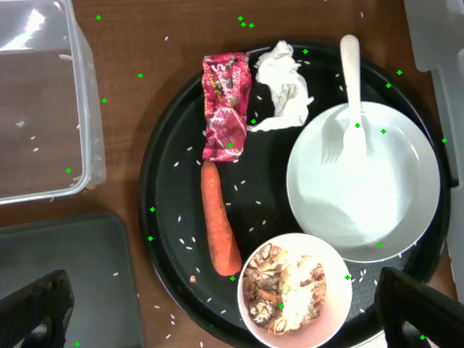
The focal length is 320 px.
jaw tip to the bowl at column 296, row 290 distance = 0.277 m
